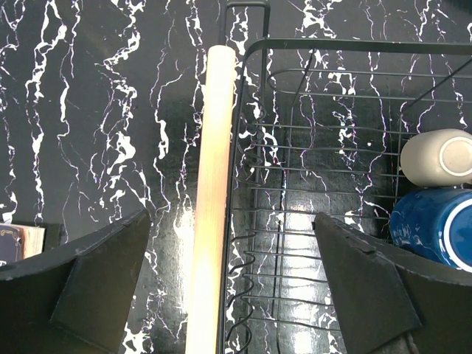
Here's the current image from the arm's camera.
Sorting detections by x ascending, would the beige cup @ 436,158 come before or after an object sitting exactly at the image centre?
After

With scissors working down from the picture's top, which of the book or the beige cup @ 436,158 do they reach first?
The beige cup

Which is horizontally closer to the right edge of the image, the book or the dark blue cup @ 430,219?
The dark blue cup

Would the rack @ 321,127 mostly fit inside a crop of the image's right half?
Yes

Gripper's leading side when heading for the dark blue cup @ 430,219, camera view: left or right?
Right

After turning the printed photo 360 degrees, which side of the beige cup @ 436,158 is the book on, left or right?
Left

